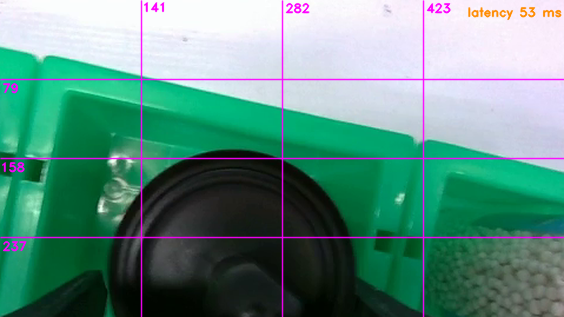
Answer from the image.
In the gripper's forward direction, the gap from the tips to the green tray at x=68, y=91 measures 38 mm.
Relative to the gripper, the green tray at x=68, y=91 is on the left.
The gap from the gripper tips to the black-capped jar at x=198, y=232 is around 47 mm.
